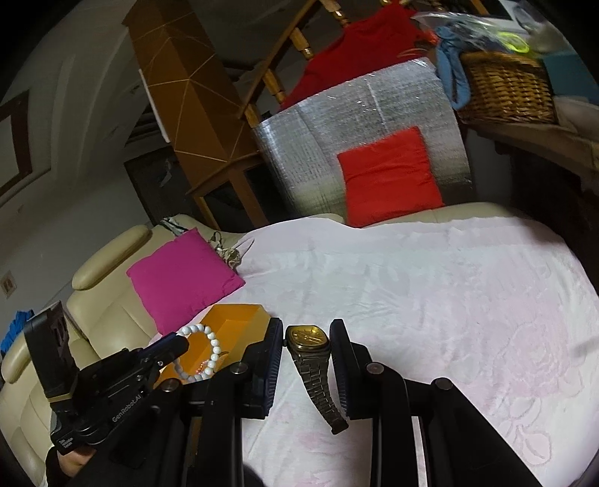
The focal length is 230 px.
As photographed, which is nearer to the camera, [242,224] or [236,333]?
[236,333]

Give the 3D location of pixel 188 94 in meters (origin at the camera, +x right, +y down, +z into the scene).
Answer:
(-0.624, -0.920, 0.885)

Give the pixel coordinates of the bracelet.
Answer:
(204,352)

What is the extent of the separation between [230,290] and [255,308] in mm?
346

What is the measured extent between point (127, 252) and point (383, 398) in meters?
1.22

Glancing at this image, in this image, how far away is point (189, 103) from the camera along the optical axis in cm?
91.7

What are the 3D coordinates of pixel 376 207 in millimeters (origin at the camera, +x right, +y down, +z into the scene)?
(288, -224, 861)

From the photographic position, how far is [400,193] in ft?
2.65

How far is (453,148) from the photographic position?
2.481 ft

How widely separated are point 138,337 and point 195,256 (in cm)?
41.1

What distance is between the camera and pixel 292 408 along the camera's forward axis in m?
0.31

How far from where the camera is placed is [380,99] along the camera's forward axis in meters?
0.78

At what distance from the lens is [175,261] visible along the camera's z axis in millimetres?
807

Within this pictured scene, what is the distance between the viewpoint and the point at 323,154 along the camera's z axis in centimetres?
106.6

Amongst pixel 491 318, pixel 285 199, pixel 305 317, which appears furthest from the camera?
pixel 285 199

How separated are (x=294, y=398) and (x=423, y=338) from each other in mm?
226

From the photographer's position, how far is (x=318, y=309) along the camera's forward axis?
0.49 metres

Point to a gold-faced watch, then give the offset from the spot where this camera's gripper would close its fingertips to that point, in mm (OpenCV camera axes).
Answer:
[308, 337], offset (1, 0, -20)

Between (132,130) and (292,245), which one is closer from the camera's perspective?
(292,245)

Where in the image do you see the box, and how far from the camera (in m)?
[228,322], 0.606 m
